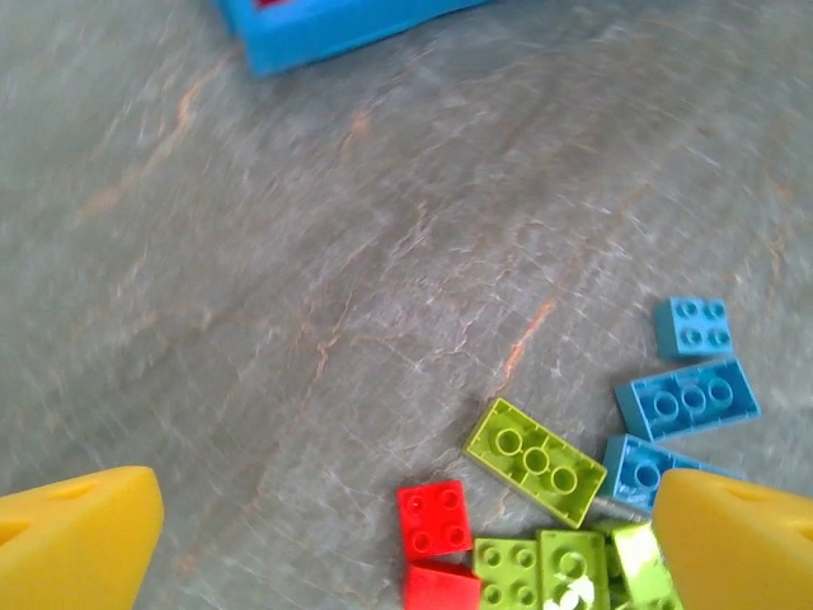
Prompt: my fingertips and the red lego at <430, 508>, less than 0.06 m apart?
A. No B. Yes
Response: A.

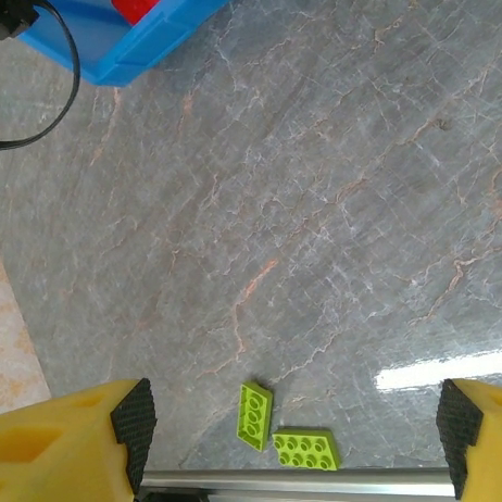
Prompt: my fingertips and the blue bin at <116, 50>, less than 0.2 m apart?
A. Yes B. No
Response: B.

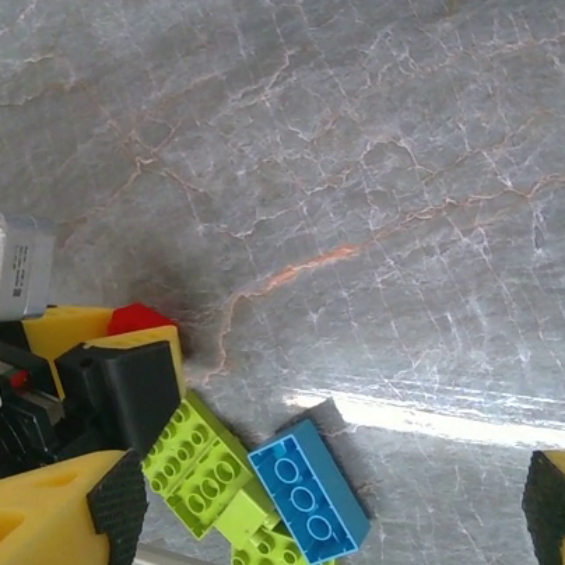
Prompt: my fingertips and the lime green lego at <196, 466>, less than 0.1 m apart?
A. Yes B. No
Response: B.

